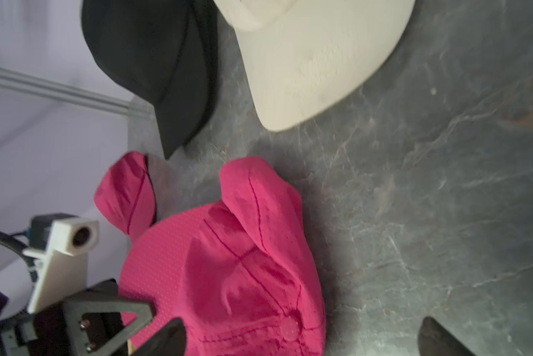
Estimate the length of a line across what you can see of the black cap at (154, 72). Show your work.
Real span ~ 14.8 cm
Opposite edges: (105, 72), (215, 72)
Span in the image = 215 - 105 = 110 px
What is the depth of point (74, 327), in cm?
22.0
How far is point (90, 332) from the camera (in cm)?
22.3
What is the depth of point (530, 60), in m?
0.109
